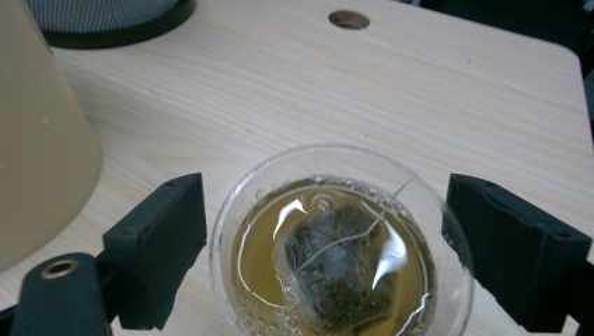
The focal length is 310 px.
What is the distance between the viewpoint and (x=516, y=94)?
0.939 feet

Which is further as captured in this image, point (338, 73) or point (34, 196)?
point (338, 73)

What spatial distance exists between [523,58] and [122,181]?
1.322ft

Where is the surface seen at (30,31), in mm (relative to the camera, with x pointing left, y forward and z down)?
(123, 140, -63)

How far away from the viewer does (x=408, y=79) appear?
291mm

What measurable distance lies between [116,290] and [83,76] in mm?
275

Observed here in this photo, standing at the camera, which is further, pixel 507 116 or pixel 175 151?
pixel 507 116

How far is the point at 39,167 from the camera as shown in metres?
0.154

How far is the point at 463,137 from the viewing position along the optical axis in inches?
9.69

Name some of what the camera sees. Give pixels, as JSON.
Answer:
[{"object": "soaked tea bag", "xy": [336, 263]}]

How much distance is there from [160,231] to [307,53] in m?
0.275

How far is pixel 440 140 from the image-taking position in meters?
0.242

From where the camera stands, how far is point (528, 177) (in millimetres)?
225

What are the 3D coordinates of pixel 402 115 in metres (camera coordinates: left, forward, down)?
(-0.090, 0.259, -0.044)

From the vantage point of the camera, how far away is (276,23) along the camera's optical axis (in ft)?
1.126

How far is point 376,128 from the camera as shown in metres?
0.247

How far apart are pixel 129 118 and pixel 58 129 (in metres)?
0.080

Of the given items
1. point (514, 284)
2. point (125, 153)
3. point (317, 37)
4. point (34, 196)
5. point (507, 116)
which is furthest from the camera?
point (317, 37)
